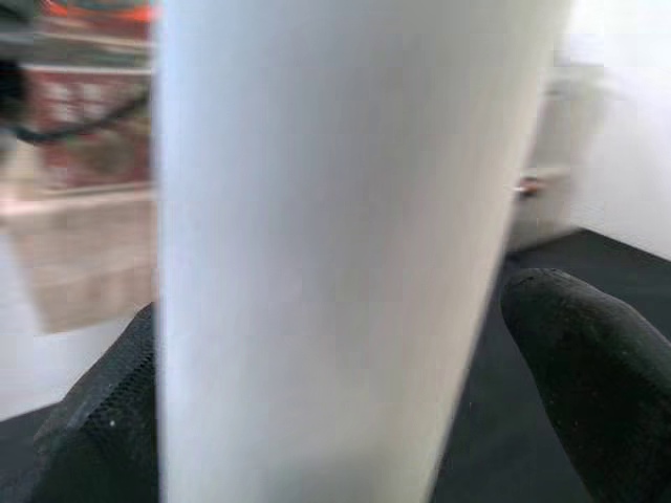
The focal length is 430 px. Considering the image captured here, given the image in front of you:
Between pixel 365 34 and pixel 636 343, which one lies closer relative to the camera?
pixel 365 34

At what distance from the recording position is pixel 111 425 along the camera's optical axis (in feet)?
0.202

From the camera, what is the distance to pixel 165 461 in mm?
66

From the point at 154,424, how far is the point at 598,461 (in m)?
0.069

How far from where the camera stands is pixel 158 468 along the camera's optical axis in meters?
0.067

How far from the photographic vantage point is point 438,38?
44 mm

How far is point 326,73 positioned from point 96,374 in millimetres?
56

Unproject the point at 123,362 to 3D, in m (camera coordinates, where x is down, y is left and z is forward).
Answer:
(0.018, 0.033, 0.066)

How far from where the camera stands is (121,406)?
2.46 inches

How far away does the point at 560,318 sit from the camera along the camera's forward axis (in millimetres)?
77

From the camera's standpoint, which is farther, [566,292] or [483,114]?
[566,292]

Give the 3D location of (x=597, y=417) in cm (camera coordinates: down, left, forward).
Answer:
(2.7, -4.1, 6.6)

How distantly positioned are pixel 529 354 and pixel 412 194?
0.054 meters

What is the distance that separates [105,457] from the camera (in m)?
0.061

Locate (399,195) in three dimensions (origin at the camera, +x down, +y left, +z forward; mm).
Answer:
(-6, -7, 49)

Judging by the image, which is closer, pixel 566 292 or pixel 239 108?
pixel 239 108

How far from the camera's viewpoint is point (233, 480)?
0.061 meters

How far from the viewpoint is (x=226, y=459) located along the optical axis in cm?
6.0
